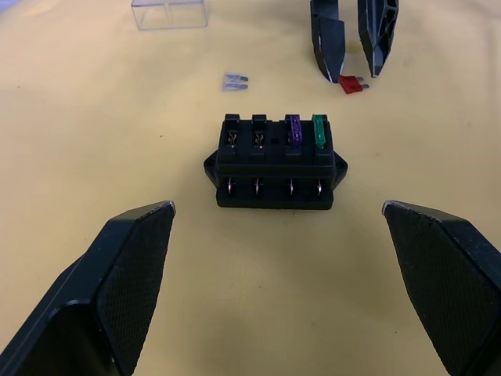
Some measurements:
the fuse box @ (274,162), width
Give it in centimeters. Probably around 4.9 centimeters.
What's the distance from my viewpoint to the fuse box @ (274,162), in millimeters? Estimated at 160 millimeters.
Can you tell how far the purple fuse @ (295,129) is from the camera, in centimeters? 16.0 centimeters.
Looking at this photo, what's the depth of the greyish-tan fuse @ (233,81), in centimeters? Somewhere near 24.0 centimeters.
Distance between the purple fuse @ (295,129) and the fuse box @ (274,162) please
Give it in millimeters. 20 millimeters
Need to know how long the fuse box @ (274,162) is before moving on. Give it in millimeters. 84 millimeters end to end.
